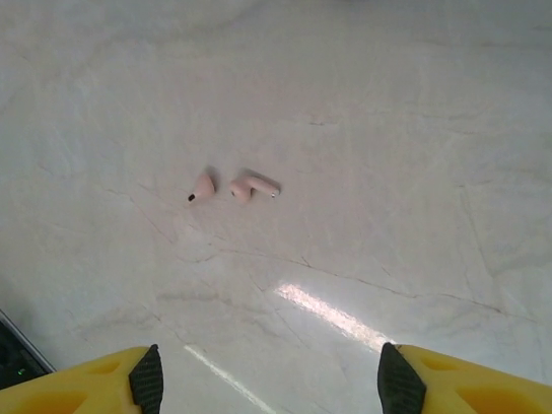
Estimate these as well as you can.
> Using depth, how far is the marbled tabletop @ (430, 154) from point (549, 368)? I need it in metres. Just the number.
0.106
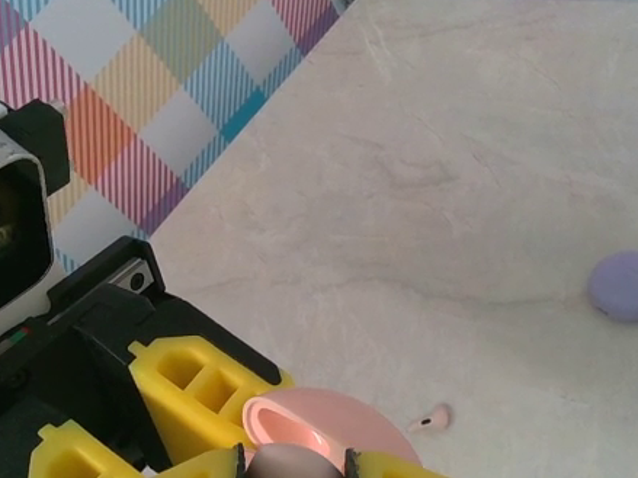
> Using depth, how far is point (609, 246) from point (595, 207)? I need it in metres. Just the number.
0.039
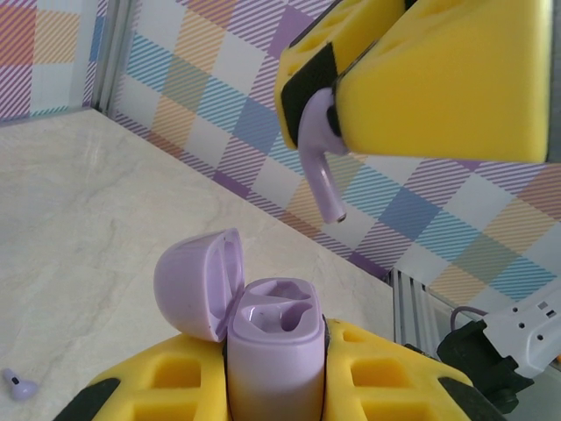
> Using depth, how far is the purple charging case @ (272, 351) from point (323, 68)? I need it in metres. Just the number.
0.068
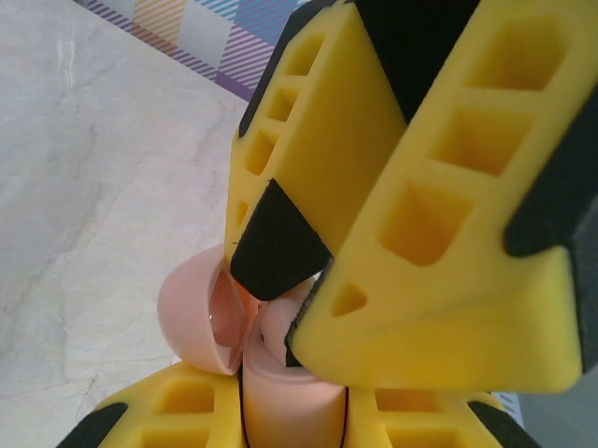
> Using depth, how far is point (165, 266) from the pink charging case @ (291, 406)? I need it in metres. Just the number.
0.311
